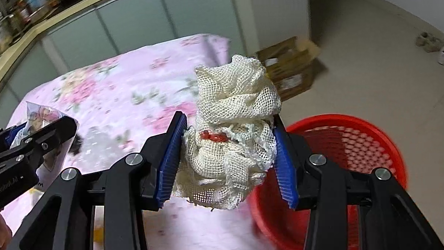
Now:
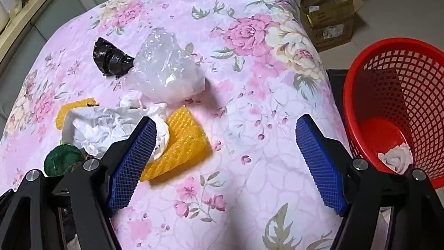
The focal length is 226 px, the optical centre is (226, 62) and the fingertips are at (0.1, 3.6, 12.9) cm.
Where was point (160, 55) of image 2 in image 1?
[96, 150]
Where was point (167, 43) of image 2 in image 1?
[101, 140]
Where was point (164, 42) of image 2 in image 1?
[99, 140]
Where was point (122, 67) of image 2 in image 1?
[76, 148]
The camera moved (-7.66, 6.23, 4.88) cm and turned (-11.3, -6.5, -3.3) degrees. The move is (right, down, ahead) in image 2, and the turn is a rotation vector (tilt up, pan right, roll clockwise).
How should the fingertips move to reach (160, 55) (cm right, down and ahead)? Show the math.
Match in image 1: (96, 150)
Lens distortion: too large to triangulate
Depth by eye: about 22.9 cm
Right of the camera: about -6.9 cm
Down from the camera: about -0.7 cm
Offset = (right, down, depth) - fingertips = (-6.9, -0.7, 22.9) - (0.1, 3.6, 12.9) = (-7.0, -4.3, 10.0) cm
Between the fingers? no
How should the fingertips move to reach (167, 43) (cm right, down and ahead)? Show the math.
Match in image 1: (101, 140)
Lens distortion: too large to triangulate
Depth by eye: about 23.1 cm
Right of the camera: about -6.2 cm
Down from the camera: about -2.0 cm
Offset = (right, down, depth) - fingertips = (-6.2, -2.0, 23.1) - (0.1, 3.6, 12.9) = (-6.3, -5.6, 10.2) cm
Between the fingers? no
